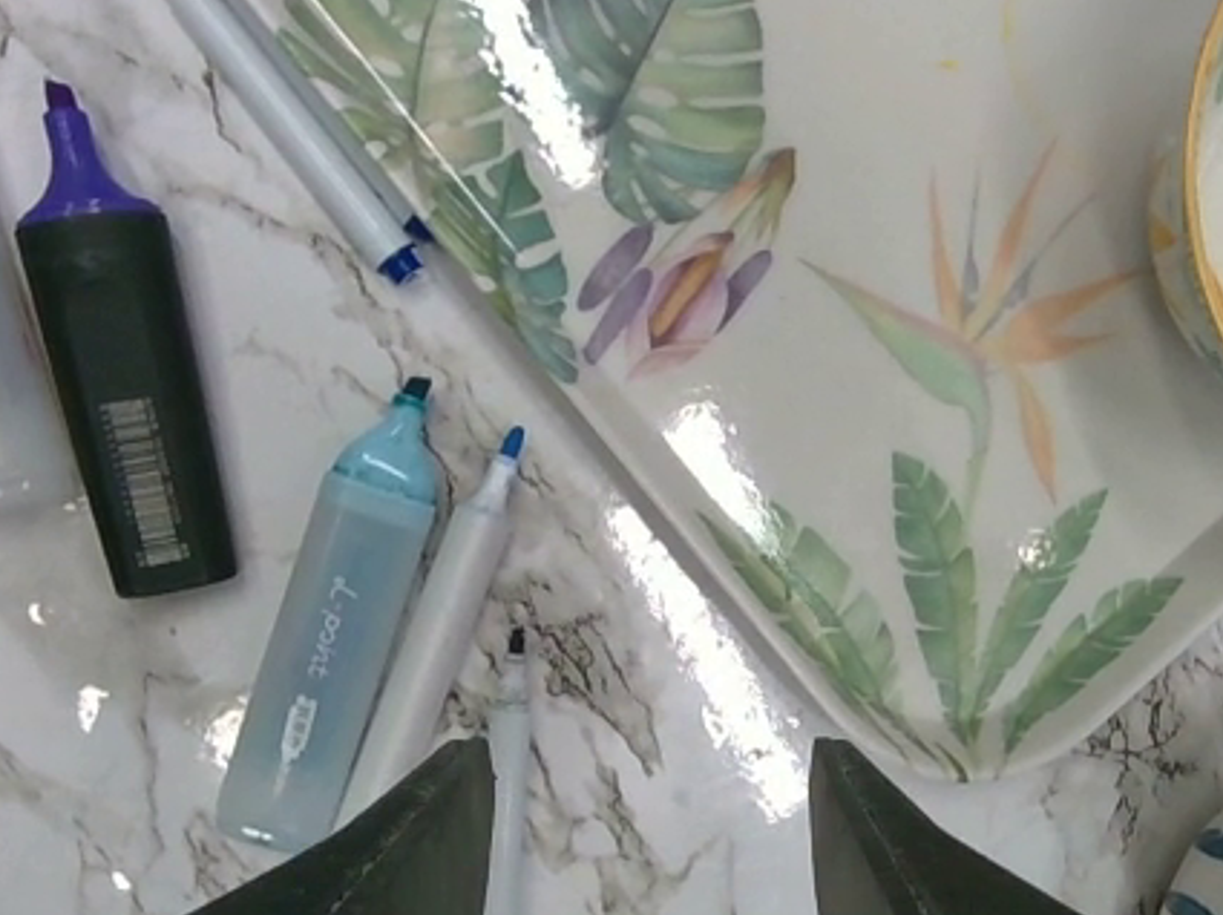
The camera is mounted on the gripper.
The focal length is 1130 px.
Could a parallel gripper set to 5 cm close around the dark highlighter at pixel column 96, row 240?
yep
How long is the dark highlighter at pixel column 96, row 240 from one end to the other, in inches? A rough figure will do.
Roughly 4 in.
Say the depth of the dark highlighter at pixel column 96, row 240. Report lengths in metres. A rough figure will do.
0.21 m from the camera.
